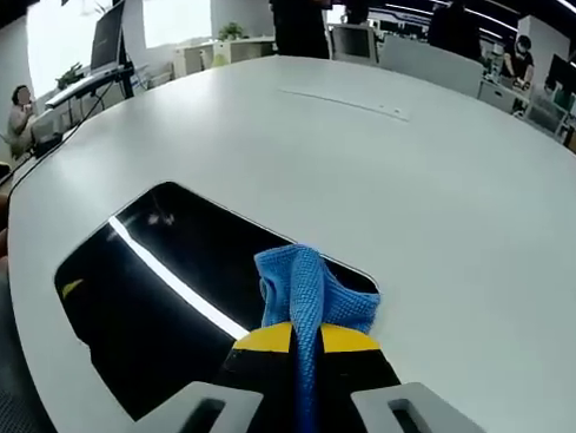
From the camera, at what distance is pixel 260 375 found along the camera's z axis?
2.60 inches

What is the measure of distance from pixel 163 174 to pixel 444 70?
40.63 inches

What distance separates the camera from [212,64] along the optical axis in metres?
3.423

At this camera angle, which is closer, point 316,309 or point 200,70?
point 316,309

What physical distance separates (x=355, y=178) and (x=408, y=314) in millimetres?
145

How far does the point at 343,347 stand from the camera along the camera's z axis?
0.269ft

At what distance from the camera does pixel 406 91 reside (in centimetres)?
55.0

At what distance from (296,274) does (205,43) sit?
4.716 meters

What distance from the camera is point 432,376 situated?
0.100m

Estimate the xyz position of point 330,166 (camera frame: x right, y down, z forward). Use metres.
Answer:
(0.044, -0.052, 0.254)

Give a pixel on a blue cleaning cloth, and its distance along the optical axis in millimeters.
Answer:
(309, 286), 116 millimeters

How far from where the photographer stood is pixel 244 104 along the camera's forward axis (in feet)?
1.377

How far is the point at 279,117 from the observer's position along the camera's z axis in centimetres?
36.3

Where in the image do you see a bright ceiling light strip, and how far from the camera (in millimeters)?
(167, 275), 152 millimeters

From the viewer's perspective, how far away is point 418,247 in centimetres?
17.2

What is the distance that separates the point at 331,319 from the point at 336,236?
0.078m

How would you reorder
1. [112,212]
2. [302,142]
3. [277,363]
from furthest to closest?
[302,142] → [112,212] → [277,363]

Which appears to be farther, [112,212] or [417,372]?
[112,212]

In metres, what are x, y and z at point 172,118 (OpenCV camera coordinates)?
(-0.210, -0.176, 0.389)
